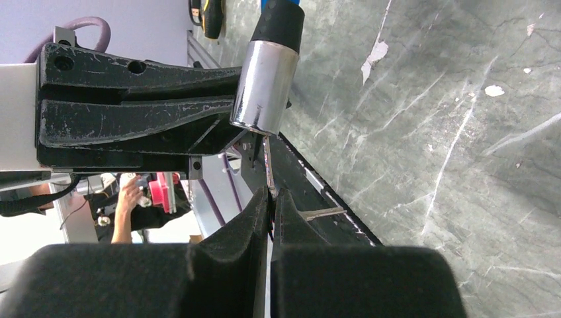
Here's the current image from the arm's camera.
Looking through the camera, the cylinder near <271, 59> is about 12.6 cm away.
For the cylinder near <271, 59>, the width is 2.3 cm.
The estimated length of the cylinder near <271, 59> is 3.9 cm.
